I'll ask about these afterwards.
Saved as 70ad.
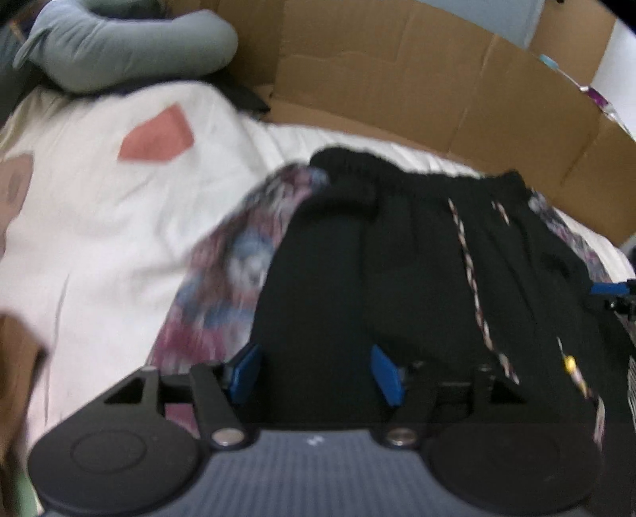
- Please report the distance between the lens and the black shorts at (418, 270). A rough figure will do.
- 19 cm
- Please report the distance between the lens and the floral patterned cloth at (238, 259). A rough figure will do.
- 17 cm
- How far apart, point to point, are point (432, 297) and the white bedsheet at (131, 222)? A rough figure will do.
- 21 cm
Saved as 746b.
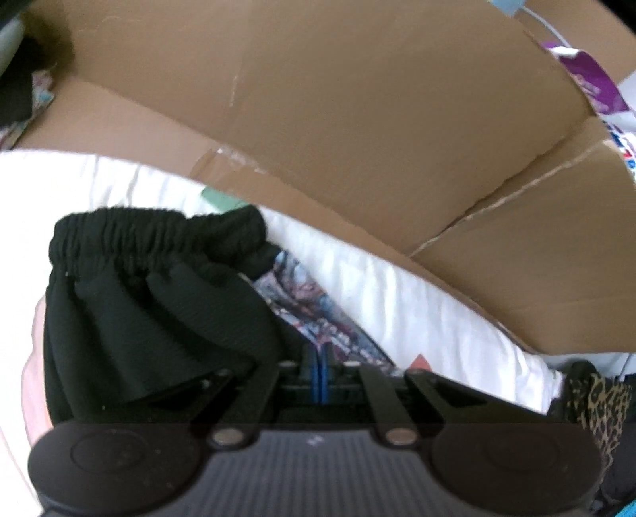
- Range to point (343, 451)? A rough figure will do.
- 5 cm
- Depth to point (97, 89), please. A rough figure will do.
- 22 cm
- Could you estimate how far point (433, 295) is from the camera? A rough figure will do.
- 23 cm
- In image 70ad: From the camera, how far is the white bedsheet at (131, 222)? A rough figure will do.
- 18 cm
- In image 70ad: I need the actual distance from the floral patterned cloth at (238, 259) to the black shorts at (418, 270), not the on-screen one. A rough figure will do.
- 12 cm
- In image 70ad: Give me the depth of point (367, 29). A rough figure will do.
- 28 cm
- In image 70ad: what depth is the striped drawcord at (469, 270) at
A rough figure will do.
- 20 cm
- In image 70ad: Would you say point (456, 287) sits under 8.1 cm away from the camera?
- no
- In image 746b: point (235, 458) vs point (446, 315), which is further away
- point (446, 315)
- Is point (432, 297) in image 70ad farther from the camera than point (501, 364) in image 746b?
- no
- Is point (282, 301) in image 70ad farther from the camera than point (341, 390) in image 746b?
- yes
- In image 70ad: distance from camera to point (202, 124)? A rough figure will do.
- 22 cm
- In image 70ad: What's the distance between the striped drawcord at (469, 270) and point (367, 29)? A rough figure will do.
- 34 cm
